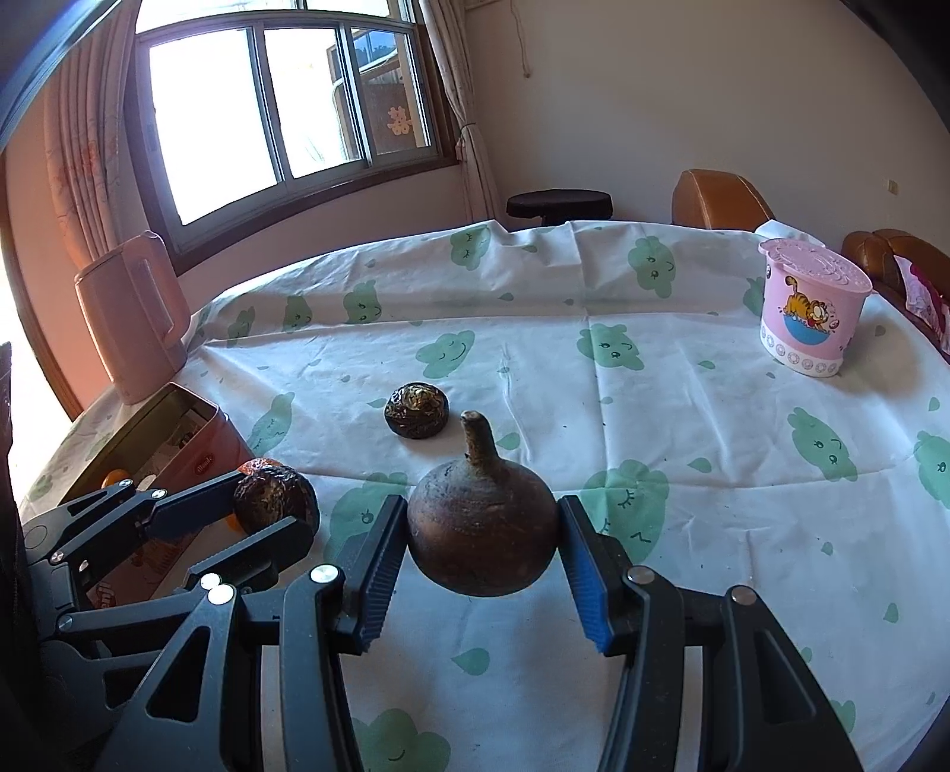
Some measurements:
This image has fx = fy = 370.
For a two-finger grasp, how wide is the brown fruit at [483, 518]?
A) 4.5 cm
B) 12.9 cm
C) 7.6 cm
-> A)
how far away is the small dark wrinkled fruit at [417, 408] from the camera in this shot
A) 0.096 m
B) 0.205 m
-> B)
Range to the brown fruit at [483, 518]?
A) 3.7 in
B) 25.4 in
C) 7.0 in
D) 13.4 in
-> A)
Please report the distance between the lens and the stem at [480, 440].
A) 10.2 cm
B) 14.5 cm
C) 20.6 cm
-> A)
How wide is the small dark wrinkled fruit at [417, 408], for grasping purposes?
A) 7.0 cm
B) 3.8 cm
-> B)
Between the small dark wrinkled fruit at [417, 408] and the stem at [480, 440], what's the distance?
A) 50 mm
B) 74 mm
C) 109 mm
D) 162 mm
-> C)
